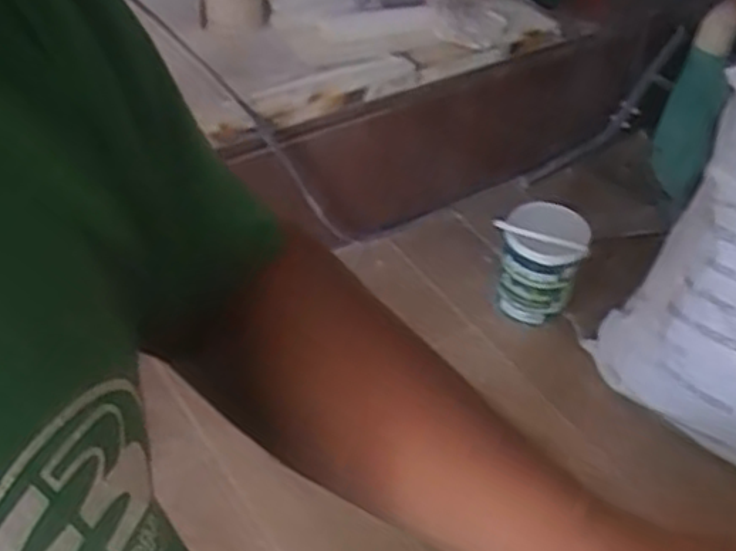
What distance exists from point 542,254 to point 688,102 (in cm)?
39.6

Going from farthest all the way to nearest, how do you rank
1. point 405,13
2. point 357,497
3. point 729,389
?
1. point 405,13
2. point 729,389
3. point 357,497

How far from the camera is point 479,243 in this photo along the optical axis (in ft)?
6.921

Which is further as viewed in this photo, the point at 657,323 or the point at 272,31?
the point at 272,31

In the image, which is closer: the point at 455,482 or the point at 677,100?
the point at 455,482

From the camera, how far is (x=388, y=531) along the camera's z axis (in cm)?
146.2

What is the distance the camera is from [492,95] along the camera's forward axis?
1.922m

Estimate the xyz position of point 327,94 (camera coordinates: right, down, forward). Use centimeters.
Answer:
(-7.7, -35.0, 173.7)

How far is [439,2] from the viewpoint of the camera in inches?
75.31

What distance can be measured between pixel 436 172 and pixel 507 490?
163.7cm

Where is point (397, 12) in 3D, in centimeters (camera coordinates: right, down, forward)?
(6.2, -55.2, 187.4)

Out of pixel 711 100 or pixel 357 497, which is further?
pixel 711 100

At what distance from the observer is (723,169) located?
1.515 meters

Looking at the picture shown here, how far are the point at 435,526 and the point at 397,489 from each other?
0.025m

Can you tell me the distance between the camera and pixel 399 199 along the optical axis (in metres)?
2.047

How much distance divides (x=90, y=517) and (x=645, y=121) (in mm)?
2079

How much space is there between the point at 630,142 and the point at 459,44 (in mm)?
574

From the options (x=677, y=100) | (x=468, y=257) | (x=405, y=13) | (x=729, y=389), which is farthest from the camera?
(x=468, y=257)

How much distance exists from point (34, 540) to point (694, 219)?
1557 millimetres

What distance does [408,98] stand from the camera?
180.0 centimetres

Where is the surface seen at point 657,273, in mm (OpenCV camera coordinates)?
(553, -4, 1678)

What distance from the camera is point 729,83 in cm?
152.9

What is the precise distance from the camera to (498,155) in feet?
6.350
